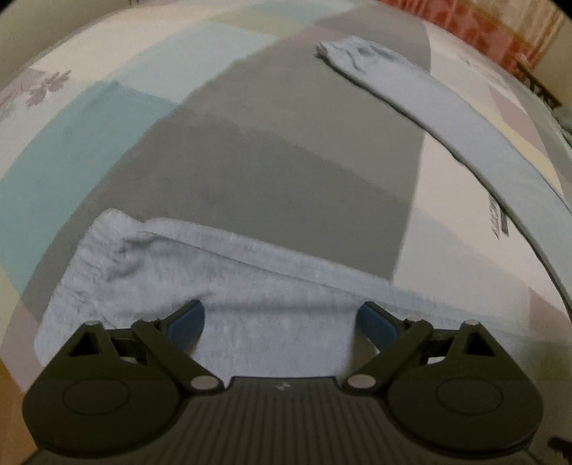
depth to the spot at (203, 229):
16.6 cm
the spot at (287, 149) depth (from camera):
21.1 cm
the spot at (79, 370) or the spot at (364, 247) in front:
the spot at (79, 370)
